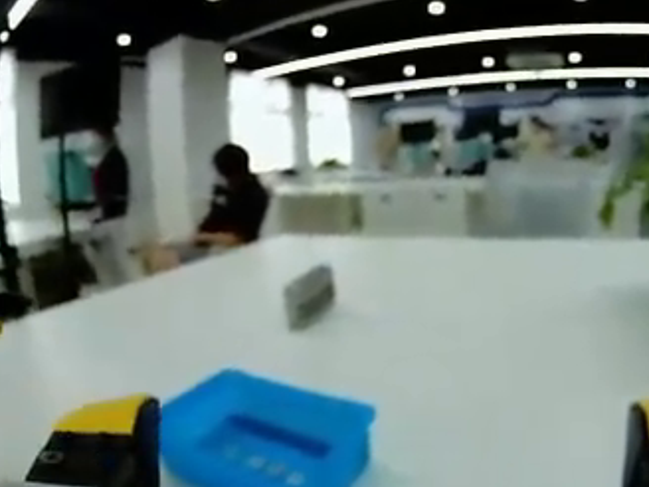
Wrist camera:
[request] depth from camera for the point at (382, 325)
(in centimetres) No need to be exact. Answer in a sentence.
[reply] The point at (382, 325) is at a depth of 61 cm.
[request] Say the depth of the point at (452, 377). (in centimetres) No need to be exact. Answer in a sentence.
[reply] The image puts the point at (452, 377) at a depth of 44 cm.
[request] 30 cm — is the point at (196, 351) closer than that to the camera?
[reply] no
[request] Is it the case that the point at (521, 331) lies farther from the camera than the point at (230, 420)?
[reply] yes
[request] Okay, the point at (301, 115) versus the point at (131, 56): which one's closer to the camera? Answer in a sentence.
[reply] Checking the point at (301, 115) against the point at (131, 56), the one with less depth is the point at (131, 56).
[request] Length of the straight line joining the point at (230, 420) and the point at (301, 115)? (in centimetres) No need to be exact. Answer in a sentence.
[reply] A string stretched from the point at (230, 420) to the point at (301, 115) would measure 524 cm.
